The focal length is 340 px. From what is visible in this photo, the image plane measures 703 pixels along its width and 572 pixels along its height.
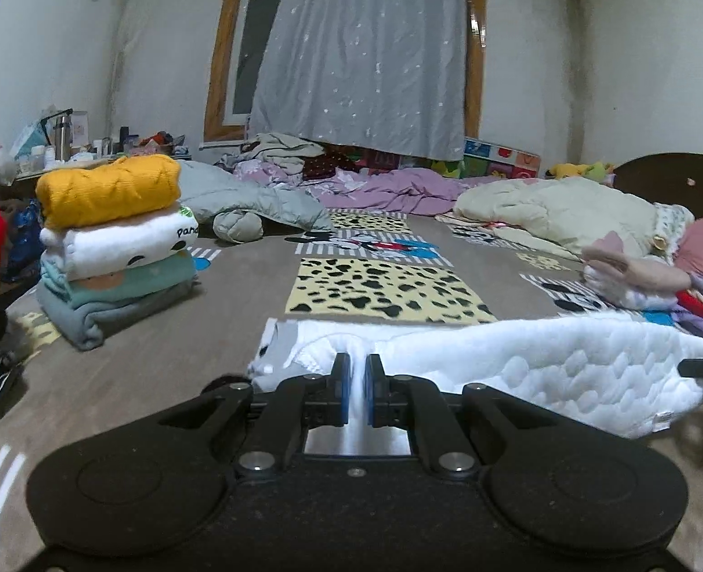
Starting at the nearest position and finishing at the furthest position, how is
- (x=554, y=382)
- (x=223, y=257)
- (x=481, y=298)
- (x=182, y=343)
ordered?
(x=554, y=382) → (x=182, y=343) → (x=481, y=298) → (x=223, y=257)

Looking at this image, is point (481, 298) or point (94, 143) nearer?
point (481, 298)

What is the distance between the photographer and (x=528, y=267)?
0.758 meters

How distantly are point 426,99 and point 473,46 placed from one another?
1.651 feet

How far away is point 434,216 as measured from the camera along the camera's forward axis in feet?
4.375

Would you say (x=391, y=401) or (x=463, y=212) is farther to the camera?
(x=463, y=212)

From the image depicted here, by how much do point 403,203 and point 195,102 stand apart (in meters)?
1.323

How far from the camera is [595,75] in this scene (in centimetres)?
135.4

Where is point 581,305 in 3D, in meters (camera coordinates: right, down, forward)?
(0.447, 0.039, 0.548)

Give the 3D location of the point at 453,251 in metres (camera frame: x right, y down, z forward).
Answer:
(0.260, -0.087, 0.832)

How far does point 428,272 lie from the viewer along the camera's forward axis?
65.0 cm

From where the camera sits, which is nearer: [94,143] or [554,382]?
[554,382]

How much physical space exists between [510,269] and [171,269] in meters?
0.699

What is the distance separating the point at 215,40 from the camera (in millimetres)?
1431

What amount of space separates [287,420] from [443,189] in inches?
58.84

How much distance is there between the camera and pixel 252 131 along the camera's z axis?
159.2 centimetres

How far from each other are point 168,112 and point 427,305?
190.5 centimetres

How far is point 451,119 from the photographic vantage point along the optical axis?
159.1 centimetres

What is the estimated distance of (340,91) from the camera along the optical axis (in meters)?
1.529

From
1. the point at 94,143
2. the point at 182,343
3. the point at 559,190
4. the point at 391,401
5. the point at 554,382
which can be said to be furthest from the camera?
the point at 94,143

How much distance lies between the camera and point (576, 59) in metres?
1.455

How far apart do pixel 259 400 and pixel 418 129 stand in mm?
1773

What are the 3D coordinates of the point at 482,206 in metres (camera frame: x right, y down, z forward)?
(0.497, -0.303, 1.187)
